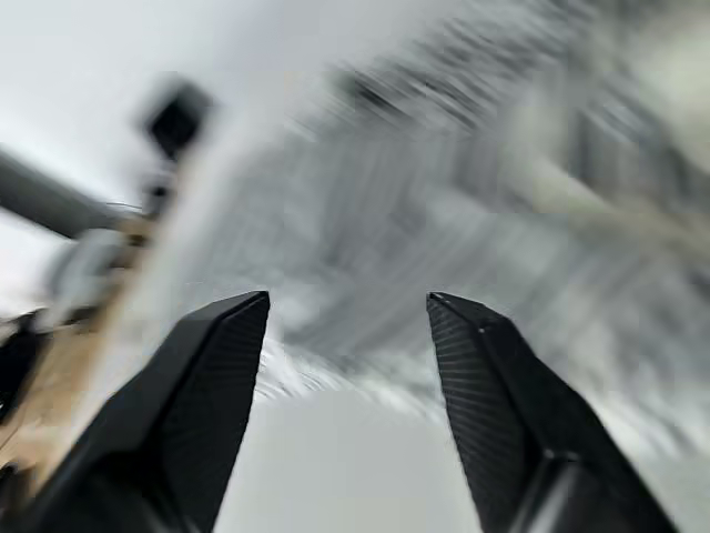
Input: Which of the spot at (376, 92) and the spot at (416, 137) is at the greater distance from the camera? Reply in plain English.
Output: Probably the spot at (376, 92).
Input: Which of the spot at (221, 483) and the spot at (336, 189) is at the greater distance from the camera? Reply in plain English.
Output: Probably the spot at (336, 189).
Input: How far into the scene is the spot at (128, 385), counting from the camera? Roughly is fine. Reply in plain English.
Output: I'd say 2 in.
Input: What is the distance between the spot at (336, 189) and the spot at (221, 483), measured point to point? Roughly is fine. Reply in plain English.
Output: It comes to 10 in.
